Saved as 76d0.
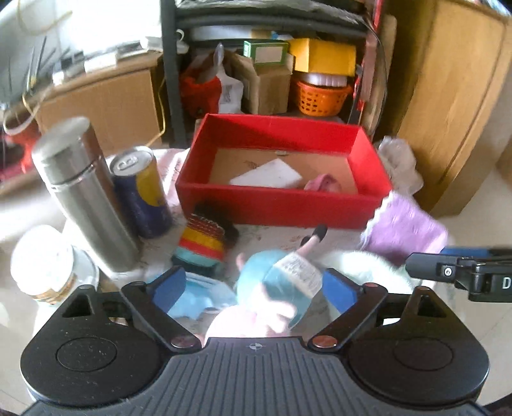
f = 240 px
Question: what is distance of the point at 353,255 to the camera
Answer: Around 229 mm

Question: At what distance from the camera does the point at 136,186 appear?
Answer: Around 228 mm

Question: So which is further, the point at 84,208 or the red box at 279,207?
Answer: The red box at 279,207

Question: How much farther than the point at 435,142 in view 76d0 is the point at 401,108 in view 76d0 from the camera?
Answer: Around 129 mm

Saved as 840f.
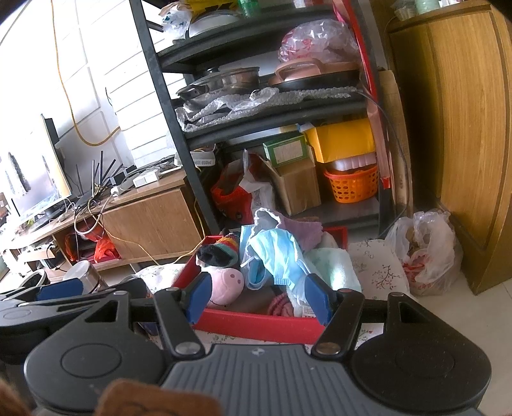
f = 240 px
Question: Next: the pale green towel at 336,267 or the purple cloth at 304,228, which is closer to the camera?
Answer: The pale green towel

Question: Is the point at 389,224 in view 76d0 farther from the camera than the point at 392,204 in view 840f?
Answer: No

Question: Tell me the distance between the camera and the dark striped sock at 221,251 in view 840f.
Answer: Around 340 mm

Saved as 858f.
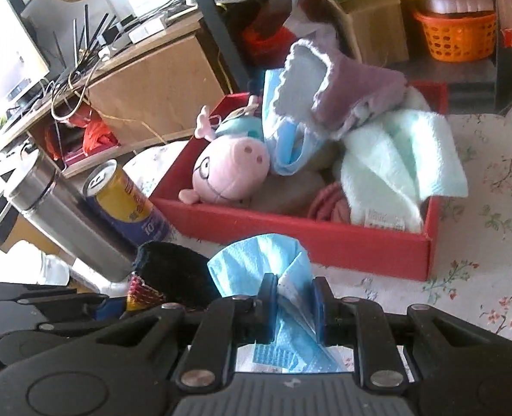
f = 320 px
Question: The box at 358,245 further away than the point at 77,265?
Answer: No

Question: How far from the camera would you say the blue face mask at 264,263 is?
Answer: Around 153 mm

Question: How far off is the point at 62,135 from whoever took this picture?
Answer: Around 984 mm

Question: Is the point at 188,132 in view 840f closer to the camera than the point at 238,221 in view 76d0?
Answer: No

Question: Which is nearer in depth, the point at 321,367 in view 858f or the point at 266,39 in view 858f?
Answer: The point at 321,367 in view 858f

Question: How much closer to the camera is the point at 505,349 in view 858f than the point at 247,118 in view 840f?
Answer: 534 mm

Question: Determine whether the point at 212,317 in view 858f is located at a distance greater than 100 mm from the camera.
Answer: No

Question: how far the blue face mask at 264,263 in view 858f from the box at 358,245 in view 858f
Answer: Around 103 mm

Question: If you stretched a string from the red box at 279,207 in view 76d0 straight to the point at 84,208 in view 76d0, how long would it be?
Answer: Around 217 mm

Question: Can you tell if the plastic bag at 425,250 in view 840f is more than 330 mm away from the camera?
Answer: Yes

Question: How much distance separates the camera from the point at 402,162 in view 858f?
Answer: Around 232 mm

